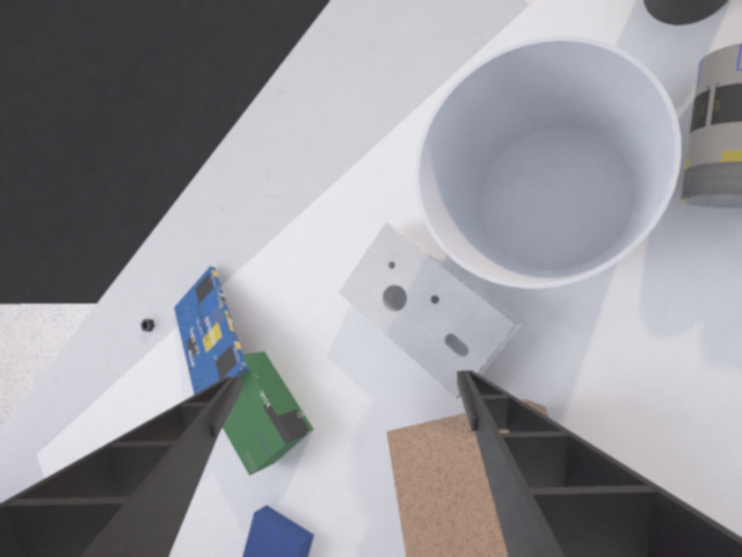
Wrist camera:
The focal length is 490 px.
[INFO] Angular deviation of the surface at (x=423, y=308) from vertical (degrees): 90
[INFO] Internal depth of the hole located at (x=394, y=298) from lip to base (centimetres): 1.5
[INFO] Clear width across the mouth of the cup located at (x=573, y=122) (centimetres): 9.2
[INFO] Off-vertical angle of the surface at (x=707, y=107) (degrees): 41
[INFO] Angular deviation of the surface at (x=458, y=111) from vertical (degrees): 5
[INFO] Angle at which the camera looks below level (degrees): 64
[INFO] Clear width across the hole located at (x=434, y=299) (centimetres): 0.5
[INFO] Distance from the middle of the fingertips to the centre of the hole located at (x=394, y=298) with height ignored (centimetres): 4.7
